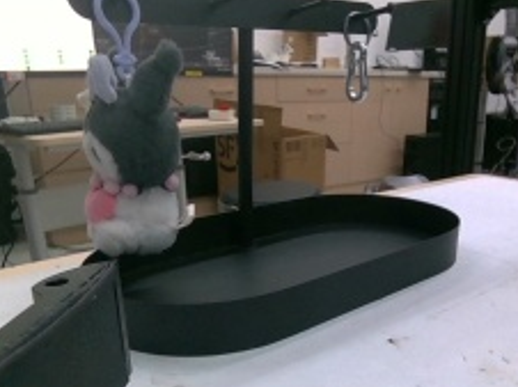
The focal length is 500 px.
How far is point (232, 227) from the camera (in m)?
0.415
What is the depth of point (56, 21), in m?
1.503
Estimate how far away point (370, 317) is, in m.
0.302
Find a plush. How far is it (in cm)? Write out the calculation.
Pixel: (136, 198)
Edges: (132, 75), (137, 253)
Span in pixels = sqrt((137 - 132)^2 + (253 - 75)^2) = 178 px
Actual span: about 10.7 cm
Distance = focal length * actual span / span in pixels = 500 * 10.7 / 178 = 30.1 cm
